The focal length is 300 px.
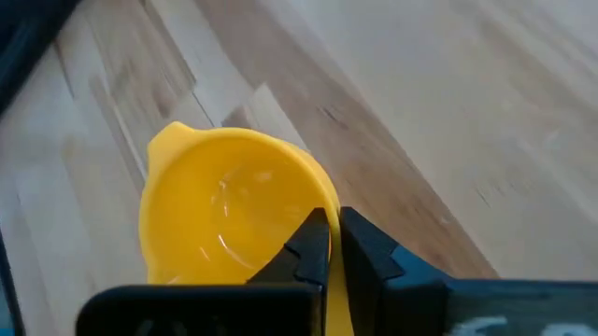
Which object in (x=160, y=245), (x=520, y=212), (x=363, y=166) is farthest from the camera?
(x=363, y=166)

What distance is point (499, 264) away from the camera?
14.1 cm

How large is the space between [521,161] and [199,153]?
14.2cm

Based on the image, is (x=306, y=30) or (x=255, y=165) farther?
(x=306, y=30)

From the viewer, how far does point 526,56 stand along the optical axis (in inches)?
5.54

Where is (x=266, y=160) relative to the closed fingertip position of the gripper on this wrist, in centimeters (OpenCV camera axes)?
(-2.6, -2.2, 1.2)

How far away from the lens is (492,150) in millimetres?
144

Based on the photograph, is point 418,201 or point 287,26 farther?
point 287,26

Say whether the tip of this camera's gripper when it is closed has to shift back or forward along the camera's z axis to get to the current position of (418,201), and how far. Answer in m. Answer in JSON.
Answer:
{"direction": "forward", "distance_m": 0.048}

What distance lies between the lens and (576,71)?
0.132m

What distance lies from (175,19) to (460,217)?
25.1 centimetres

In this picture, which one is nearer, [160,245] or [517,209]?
[160,245]

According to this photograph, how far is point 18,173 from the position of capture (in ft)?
1.110

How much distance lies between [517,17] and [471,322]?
0.162 metres

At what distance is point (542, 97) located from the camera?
0.137 m

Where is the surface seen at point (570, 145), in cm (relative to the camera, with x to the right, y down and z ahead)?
(11.7, -1.0, 13.2)

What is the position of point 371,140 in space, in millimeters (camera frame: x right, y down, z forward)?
(37, -16, 170)

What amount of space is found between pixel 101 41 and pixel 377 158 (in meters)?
0.286

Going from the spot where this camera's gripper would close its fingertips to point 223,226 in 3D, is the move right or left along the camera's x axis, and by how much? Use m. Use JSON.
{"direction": "left", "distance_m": 0.045}

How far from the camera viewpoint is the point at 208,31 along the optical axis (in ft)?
0.745

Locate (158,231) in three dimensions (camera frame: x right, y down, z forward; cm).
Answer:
(-5.4, 2.3, 11.1)

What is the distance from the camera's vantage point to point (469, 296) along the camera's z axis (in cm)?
3.5

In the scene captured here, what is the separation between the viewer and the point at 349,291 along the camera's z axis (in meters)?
0.081

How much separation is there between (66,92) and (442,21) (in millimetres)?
349

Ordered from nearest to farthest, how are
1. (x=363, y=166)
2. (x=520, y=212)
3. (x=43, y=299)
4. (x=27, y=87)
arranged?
(x=520, y=212) → (x=363, y=166) → (x=43, y=299) → (x=27, y=87)

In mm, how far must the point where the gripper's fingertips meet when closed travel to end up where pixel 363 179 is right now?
66

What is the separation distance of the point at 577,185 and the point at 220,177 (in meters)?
0.153
